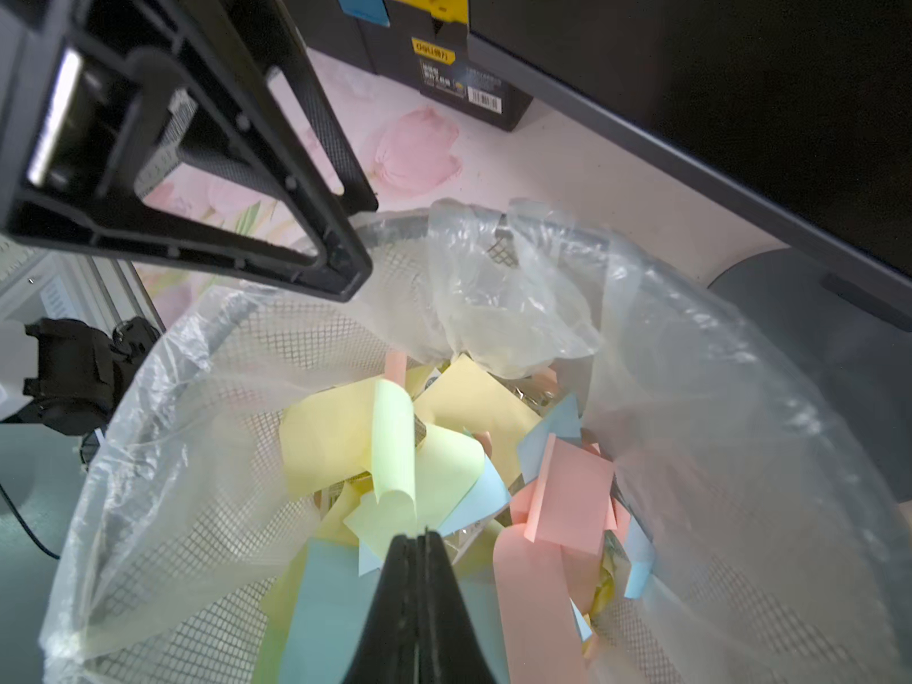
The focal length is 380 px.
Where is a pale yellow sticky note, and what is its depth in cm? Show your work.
Pixel: (327, 423)
Endpoints: (321, 392), (345, 478)
Apparent span = √((345 − 321)² + (478 − 392)²) = 89 px
Actual span ≈ 4.8 cm
Depth = focal length × actual span / apparent span = 380 × 4.8 / 89 = 20.5 cm
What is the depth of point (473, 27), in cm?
22.6
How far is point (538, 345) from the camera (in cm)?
14.2
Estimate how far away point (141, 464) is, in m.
0.138
